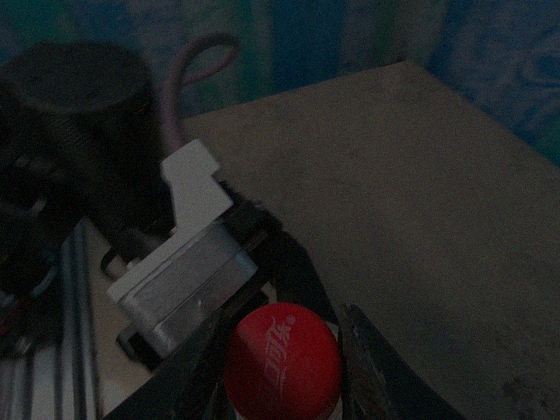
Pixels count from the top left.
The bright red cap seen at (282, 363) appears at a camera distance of 8.3 cm.
